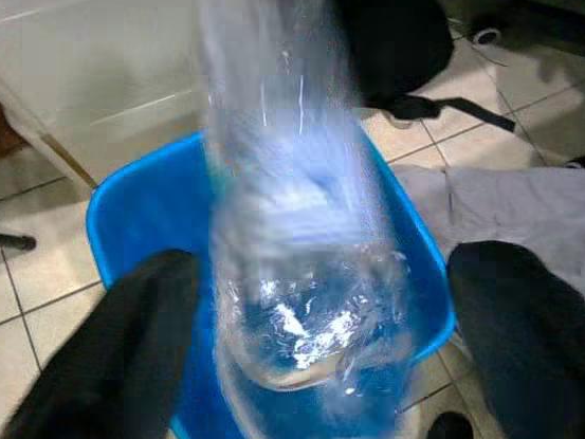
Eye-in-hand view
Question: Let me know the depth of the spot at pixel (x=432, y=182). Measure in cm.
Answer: 74.1 centimeters

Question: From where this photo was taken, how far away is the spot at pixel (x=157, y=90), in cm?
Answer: 50.0 centimeters

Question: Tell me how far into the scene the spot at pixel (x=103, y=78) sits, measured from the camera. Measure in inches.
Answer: 17.4 inches

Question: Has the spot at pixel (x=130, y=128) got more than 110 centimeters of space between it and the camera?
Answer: no

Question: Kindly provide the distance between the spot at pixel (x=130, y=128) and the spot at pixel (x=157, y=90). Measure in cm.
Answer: 8.2 centimeters

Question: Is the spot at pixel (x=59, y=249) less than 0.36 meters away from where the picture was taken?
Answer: no

